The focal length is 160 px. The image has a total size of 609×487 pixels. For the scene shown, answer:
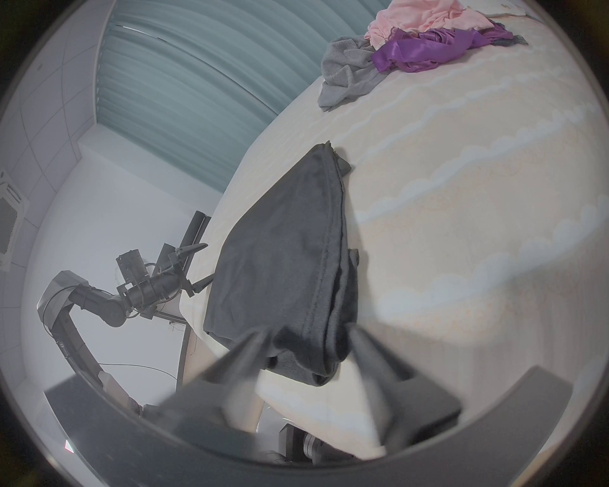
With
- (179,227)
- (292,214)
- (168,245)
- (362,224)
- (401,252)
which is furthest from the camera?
(179,227)

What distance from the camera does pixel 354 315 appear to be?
10.5 centimetres

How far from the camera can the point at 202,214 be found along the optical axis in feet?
7.368

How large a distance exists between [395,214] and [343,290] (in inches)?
2.66

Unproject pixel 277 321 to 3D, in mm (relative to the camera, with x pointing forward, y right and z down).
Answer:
(135, -23, 68)

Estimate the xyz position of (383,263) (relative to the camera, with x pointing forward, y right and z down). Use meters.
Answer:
(0.106, 0.054, 0.014)

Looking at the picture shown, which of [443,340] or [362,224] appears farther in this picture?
[362,224]

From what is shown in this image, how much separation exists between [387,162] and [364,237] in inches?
3.12

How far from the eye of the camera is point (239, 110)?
1.285m

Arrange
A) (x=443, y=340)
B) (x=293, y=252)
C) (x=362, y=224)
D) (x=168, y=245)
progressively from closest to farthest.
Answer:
1. (x=443, y=340)
2. (x=362, y=224)
3. (x=293, y=252)
4. (x=168, y=245)

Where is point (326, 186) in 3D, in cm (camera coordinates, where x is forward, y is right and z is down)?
(16.6, 2.3, -6.0)

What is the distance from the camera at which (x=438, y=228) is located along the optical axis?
0.279 ft

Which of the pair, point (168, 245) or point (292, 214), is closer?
point (292, 214)

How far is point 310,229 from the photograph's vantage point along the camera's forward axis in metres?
0.162

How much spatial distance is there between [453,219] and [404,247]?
3.7cm

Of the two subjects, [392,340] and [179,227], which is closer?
[392,340]

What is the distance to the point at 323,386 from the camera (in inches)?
3.70

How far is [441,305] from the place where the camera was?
0.069m

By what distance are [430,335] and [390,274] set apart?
4.4 centimetres

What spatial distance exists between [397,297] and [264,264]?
5.80 inches

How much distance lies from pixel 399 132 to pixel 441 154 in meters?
0.061

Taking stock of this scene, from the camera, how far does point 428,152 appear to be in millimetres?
105

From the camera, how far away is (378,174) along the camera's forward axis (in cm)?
13.9
